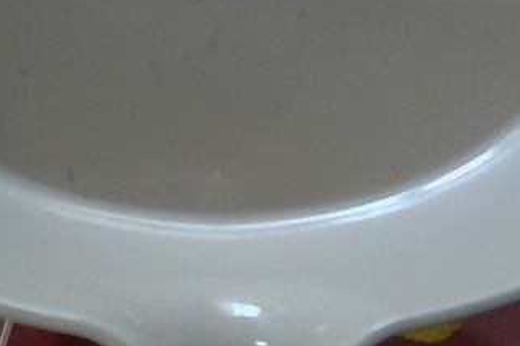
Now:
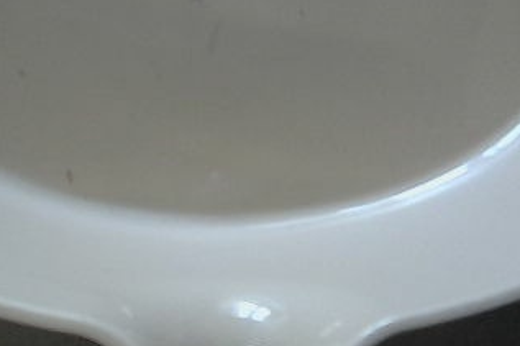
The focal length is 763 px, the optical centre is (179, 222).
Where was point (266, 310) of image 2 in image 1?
moved
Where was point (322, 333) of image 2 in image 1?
moved
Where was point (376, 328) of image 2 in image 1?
moved
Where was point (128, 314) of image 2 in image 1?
moved
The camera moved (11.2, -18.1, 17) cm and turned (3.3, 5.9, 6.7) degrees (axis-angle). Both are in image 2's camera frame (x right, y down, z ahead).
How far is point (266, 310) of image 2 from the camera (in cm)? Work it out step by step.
Match in image 1: it moved, so can't triangulate
Estimated depth: about 14.7 cm
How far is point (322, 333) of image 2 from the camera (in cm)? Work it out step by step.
Match in image 1: it moved, so can't triangulate
Estimated depth: about 14.3 cm
